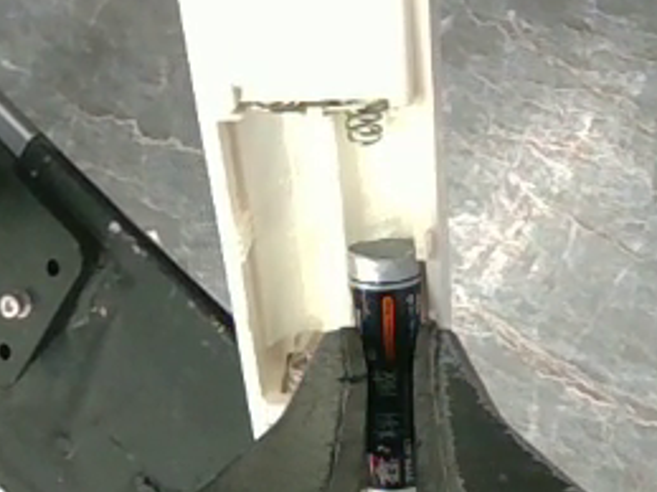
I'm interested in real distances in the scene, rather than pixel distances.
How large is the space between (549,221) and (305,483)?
231 millimetres

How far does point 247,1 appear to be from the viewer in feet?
0.410

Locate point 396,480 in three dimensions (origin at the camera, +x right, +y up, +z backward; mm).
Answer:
(9, -30, -140)

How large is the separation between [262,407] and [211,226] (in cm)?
22.0

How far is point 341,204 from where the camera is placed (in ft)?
0.463

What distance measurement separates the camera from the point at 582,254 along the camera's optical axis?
0.307 metres

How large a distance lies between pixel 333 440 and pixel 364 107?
0.151 feet

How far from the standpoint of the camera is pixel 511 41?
0.312 m

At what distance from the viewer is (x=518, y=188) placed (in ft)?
1.033

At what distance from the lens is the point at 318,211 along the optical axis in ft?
0.472

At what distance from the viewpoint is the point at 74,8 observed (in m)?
0.391

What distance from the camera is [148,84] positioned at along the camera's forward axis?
378 millimetres

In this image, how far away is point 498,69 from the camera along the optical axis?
1.033 feet

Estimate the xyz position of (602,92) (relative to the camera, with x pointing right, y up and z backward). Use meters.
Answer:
(0.077, 0.043, -0.300)

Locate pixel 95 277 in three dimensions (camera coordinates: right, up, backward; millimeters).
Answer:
(-81, -11, -394)
